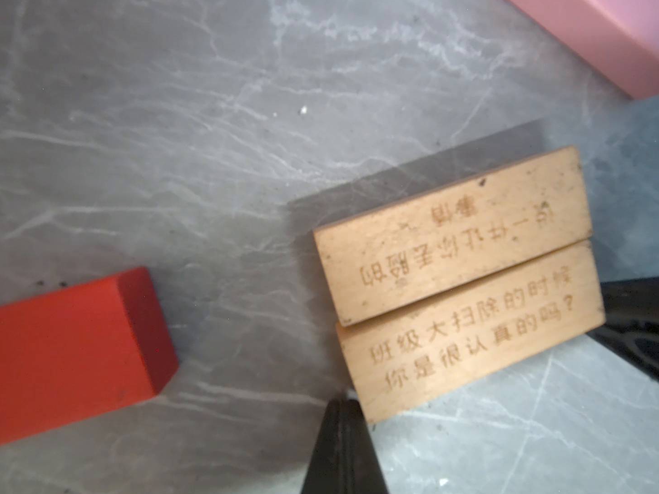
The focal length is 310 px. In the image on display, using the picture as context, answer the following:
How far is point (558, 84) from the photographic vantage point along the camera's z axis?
9.1 centimetres

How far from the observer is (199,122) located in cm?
8.5

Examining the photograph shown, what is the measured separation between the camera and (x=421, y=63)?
0.287ft

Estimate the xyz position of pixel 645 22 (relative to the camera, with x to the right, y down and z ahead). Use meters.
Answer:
(0.084, -0.056, 0.076)

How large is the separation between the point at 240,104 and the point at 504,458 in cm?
13.9

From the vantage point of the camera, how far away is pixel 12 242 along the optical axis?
3.37 inches

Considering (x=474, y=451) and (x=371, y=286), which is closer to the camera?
(x=371, y=286)

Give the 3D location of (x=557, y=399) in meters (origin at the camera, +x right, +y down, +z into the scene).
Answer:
(0.080, 0.050, 0.104)

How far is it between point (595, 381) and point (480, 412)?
44mm

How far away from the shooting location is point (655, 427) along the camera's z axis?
109 millimetres

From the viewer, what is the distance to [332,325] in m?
0.095

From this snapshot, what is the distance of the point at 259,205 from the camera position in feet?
0.292

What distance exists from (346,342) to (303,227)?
0.108 ft

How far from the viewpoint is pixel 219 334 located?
93 mm

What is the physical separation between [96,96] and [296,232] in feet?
0.202

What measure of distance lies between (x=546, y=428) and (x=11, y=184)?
17.9cm

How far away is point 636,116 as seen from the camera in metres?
0.094

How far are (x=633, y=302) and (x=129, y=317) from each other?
132mm

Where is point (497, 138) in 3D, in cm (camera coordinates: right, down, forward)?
(5.2, -3.2, 9.2)
